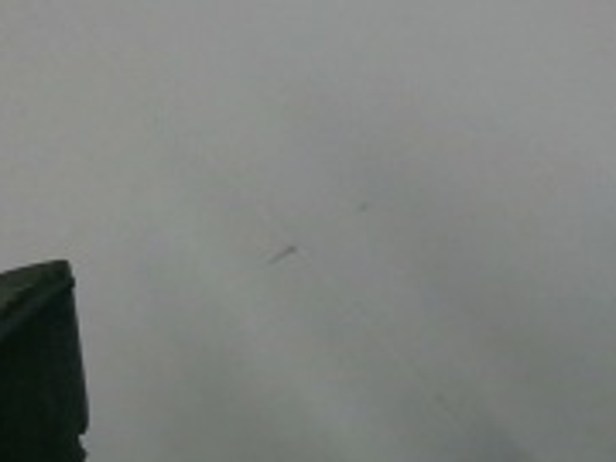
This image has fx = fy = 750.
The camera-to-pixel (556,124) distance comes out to 6.4 in.
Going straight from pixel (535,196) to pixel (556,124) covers 0.8 in.
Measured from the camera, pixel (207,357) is 5.7 in away.
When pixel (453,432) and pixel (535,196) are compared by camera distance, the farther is pixel (535,196).
